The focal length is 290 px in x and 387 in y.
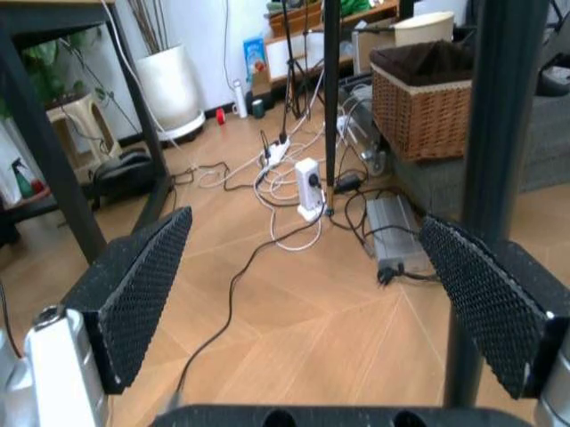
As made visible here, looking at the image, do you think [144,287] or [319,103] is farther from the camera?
[319,103]

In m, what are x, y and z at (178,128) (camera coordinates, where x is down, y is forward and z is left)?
(-0.473, 2.138, 0.780)

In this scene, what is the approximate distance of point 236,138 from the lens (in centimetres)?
202.9

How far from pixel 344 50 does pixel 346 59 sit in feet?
0.167

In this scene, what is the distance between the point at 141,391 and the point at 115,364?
0.813 metres

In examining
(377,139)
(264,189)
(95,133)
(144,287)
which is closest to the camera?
(144,287)

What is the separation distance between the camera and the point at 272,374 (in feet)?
2.314

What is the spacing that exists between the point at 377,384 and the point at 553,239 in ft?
2.018

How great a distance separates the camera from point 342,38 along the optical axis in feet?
6.906

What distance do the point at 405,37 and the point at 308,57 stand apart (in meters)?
0.992

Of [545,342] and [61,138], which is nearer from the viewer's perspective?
[545,342]

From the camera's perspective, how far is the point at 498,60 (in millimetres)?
239

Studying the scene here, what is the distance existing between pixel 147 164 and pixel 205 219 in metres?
0.504

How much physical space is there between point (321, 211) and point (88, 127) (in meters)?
1.577

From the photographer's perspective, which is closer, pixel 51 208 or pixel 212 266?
pixel 212 266

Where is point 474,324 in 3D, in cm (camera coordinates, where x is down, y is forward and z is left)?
(2.7, 9.3, -6.2)

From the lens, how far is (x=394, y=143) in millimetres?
1041

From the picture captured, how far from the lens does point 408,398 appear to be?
59.5 centimetres

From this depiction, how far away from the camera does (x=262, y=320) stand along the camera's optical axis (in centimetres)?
82.9

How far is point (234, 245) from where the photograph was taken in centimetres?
112.0

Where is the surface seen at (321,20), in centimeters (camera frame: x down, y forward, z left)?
(-106.4, 210.7, -28.4)

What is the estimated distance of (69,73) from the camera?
224.1cm

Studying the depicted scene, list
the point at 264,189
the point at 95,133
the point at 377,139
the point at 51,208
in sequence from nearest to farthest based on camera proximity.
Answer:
the point at 377,139, the point at 264,189, the point at 51,208, the point at 95,133
